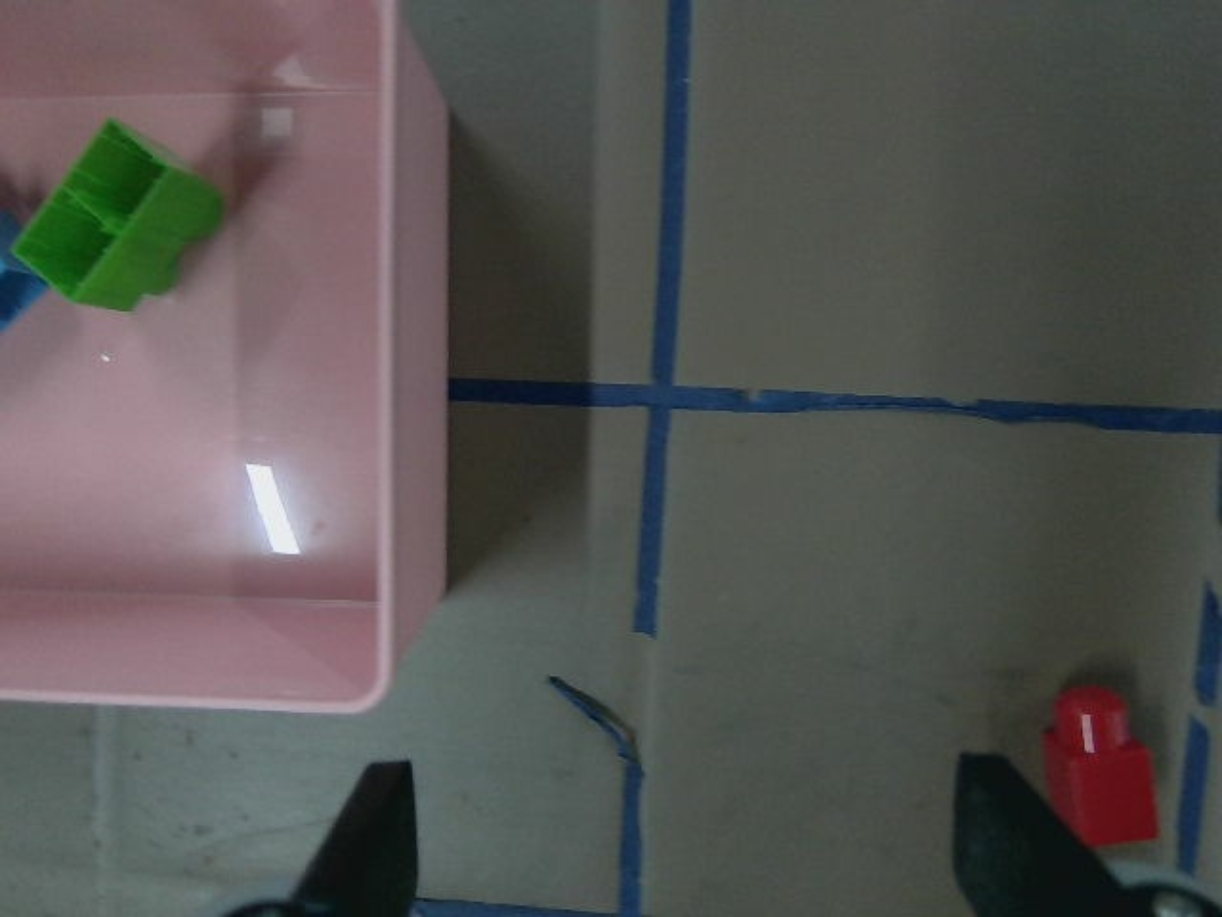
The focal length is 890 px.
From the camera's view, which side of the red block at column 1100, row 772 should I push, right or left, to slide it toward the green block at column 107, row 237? right
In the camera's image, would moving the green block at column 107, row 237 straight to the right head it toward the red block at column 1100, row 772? yes
